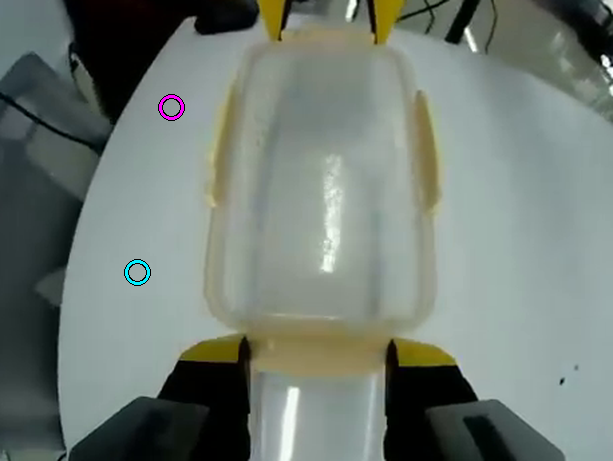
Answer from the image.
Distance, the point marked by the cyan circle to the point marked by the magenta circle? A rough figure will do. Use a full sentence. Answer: The estimated distance from the point marked by the magenta circle to the point marked by the cyan circle is 19 cm.
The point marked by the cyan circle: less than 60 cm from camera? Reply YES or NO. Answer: YES.
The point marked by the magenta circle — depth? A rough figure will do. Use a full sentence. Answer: The photo places the point marked by the magenta circle at a depth of 29 cm.
